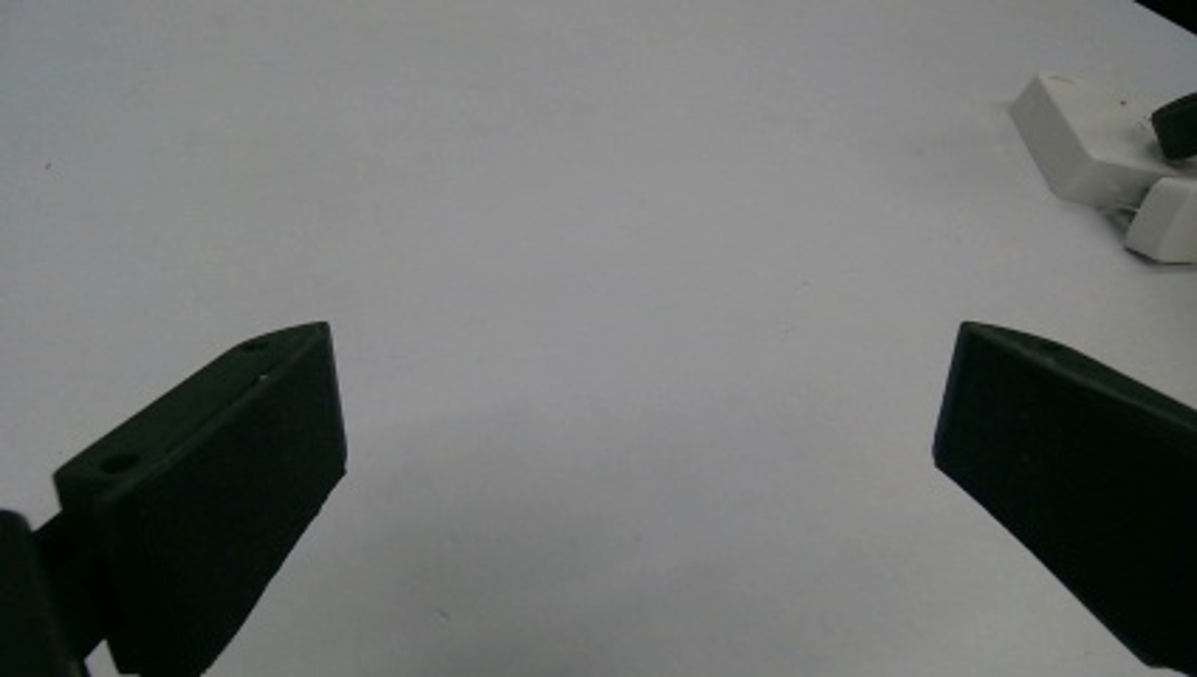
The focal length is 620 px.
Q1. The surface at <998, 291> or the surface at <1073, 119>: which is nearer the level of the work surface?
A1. the surface at <998, 291>

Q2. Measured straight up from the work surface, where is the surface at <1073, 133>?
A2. 0.023 m

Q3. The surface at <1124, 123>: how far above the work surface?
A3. 0.024 m

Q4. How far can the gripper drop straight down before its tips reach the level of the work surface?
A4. 0.072 m

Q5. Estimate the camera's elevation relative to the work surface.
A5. 0.158 m

